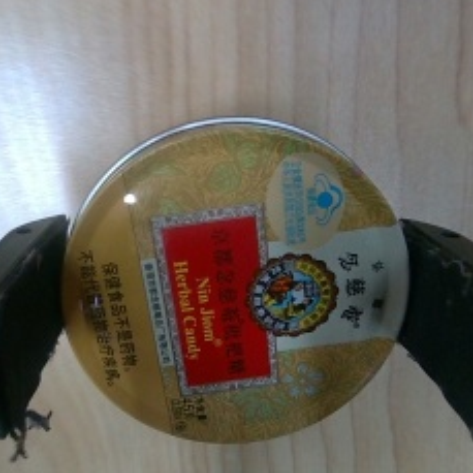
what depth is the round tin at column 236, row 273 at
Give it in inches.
3.2 inches

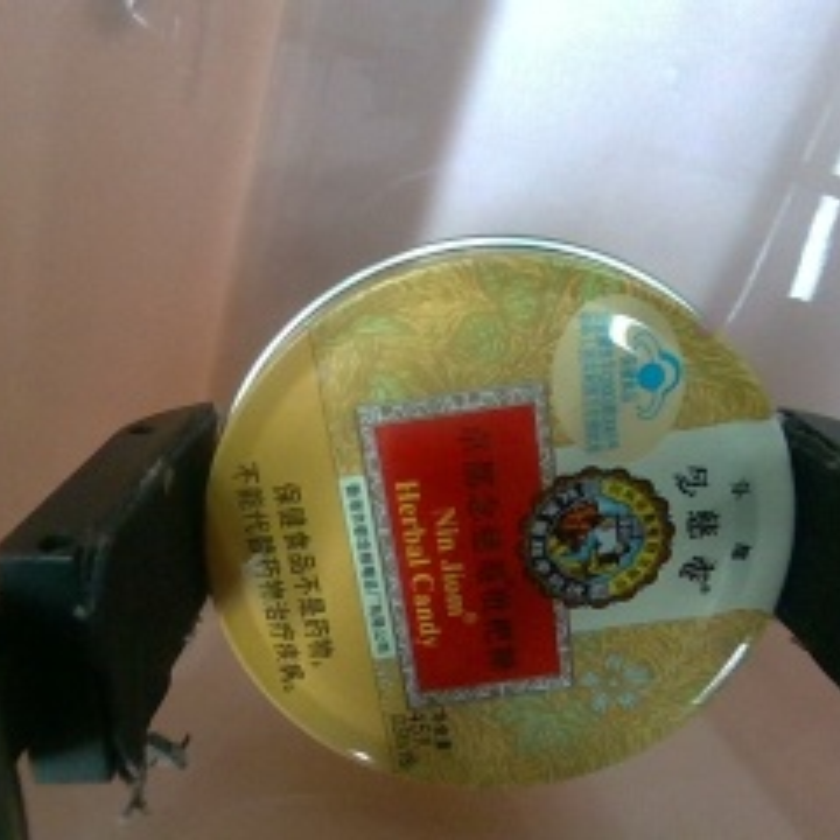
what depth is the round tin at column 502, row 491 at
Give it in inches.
3.3 inches

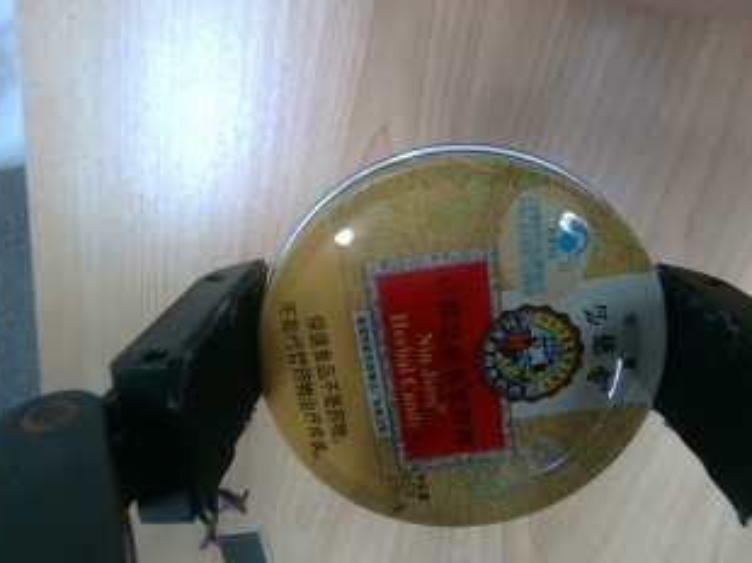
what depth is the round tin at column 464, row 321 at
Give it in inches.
3.3 inches

